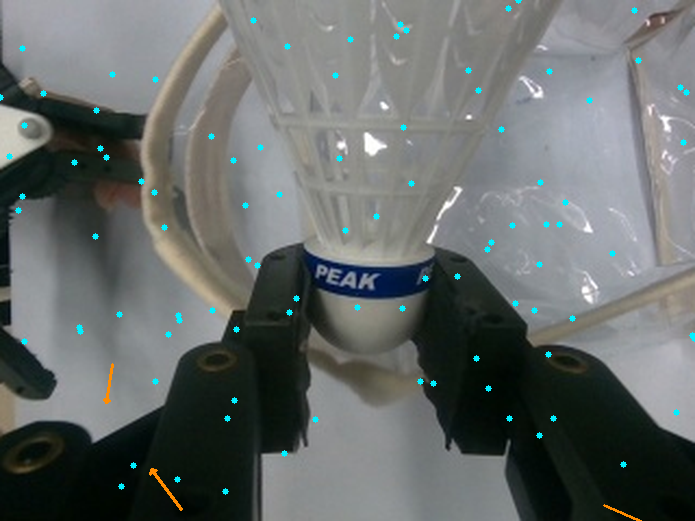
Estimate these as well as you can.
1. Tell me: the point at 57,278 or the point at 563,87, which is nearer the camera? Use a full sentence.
Looking at the point at 57,278 and the point at 563,87, what sits nearer the lens is the point at 57,278.
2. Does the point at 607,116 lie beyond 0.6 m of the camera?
no
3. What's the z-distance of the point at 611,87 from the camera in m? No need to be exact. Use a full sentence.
The image puts the point at 611,87 at a depth of 0.34 m.
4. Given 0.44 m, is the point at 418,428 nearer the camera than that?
yes
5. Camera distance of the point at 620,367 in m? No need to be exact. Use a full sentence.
The image puts the point at 620,367 at a depth of 0.32 m.
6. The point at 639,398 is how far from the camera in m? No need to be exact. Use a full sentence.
The point at 639,398 sits 0.32 m from the camera.
